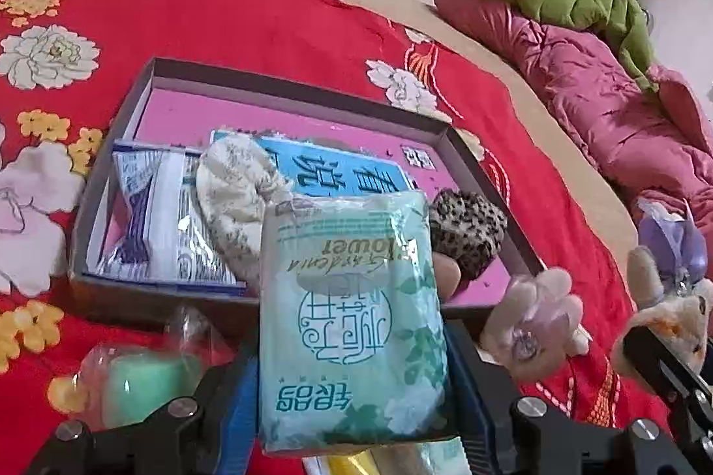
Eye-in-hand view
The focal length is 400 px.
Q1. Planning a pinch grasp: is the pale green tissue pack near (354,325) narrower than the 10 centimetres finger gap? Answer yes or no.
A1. yes

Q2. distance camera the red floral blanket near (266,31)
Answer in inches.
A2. 17.0

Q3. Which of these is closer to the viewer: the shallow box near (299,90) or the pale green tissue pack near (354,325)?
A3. pale green tissue pack

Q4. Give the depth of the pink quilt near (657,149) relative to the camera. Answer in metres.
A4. 0.664

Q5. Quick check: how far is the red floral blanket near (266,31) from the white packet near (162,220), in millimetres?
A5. 351

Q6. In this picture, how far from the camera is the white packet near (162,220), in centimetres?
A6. 16.8

